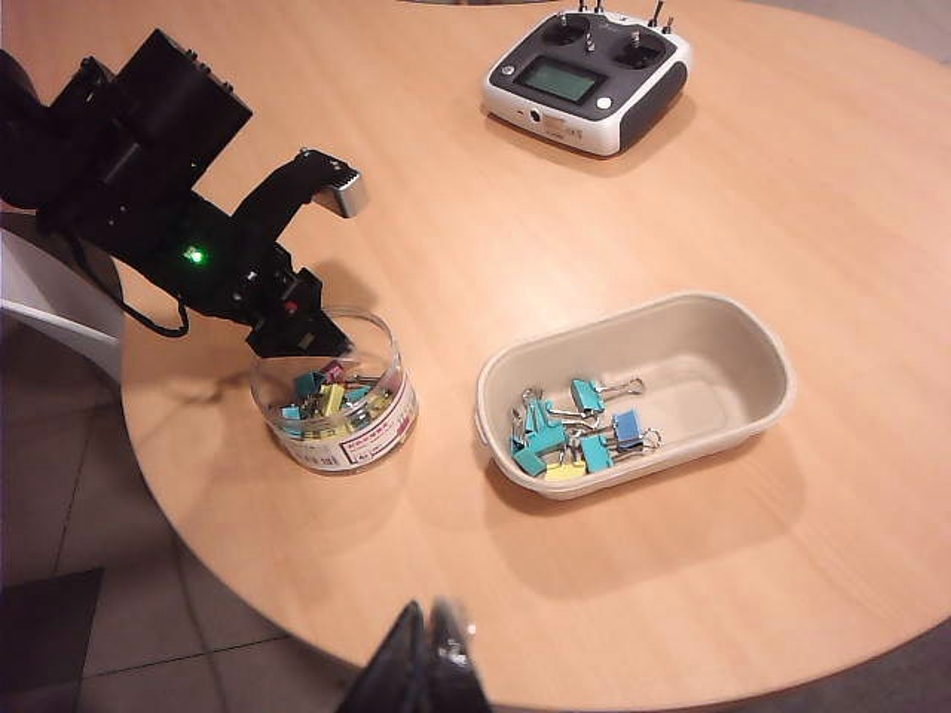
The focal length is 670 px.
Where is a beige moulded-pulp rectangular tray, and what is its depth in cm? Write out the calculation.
Position in the image: (743, 372)
Edges: (482, 441), (780, 348)
Size in the image = √((780 − 482)² + (441 − 348)²) = 312 px
True size ≈ 19.1 cm
Distance from the camera = focal length × true size / size in the image = 670 × 19.1 / 312 = 41.0 cm
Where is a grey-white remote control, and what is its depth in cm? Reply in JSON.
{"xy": [590, 82], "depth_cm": 63.7}
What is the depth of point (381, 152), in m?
0.701
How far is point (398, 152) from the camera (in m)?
0.696
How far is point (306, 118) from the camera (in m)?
0.763
